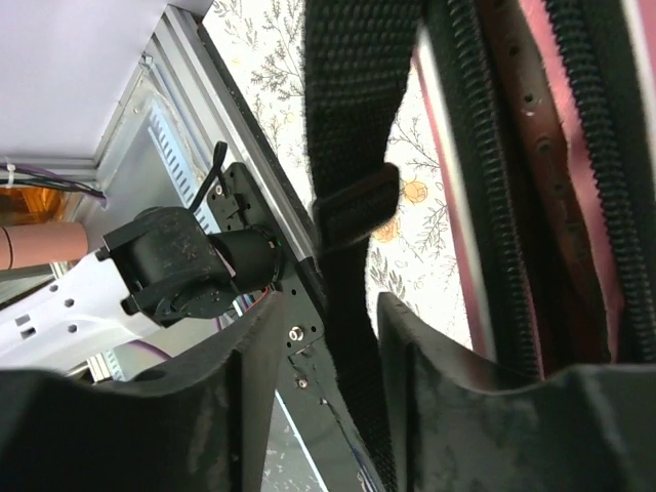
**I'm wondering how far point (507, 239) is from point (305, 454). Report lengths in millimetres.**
409mm

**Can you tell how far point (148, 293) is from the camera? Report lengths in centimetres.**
27.8cm

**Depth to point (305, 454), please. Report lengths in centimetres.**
42.3cm

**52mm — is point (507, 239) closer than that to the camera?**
Nope

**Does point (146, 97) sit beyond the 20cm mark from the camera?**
Yep

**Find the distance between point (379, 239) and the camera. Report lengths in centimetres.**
33.6cm

